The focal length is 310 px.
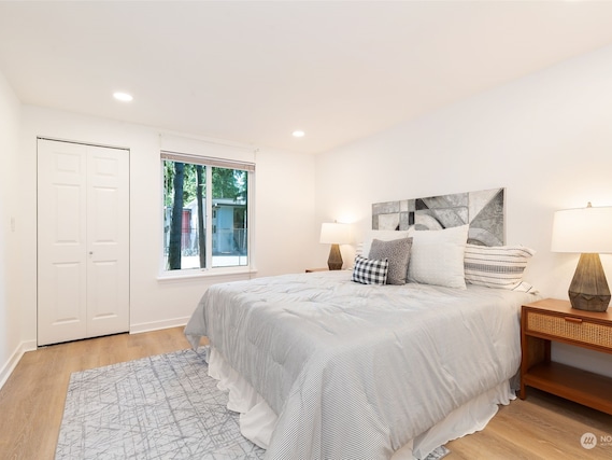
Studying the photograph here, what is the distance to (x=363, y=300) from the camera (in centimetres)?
199

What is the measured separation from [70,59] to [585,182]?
3.69 m

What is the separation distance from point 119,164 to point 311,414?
11.1 feet

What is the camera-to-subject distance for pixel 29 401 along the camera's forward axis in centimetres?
213

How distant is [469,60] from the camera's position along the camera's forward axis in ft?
7.20

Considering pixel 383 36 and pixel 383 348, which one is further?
pixel 383 36

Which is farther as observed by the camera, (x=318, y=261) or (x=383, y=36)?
(x=318, y=261)

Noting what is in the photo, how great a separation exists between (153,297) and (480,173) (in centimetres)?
367

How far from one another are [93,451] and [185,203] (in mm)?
2870

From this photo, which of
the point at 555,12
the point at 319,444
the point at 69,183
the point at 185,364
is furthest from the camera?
the point at 69,183

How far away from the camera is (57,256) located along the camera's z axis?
127 inches

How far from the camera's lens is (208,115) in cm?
328

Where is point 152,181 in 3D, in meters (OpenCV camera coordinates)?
(-1.77, -0.56, 3.68)

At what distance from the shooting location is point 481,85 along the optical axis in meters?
2.56

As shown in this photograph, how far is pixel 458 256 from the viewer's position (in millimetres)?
2419

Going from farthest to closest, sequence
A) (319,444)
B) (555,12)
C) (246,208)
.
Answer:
(246,208), (555,12), (319,444)

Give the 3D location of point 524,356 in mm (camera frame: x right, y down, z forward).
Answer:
(1454, 837, 2035)

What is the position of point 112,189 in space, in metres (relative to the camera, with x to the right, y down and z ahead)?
(-2.09, -0.44, 3.47)

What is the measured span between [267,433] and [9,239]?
2.69 metres

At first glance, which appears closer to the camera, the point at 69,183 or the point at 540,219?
the point at 540,219

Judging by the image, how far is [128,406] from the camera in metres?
2.04

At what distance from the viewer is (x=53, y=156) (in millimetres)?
3205

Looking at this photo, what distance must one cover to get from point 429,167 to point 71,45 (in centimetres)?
302
